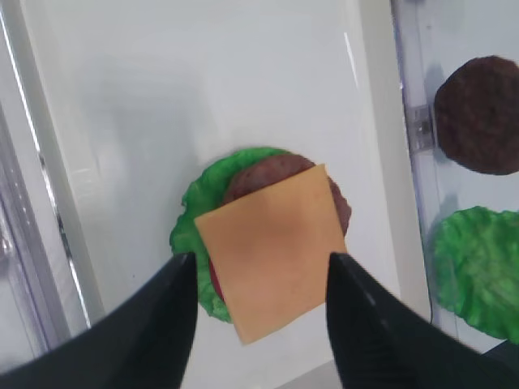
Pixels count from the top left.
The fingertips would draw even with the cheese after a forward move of 9.4cm.
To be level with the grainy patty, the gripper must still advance 12.6cm.
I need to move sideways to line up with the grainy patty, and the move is 1.3cm right.
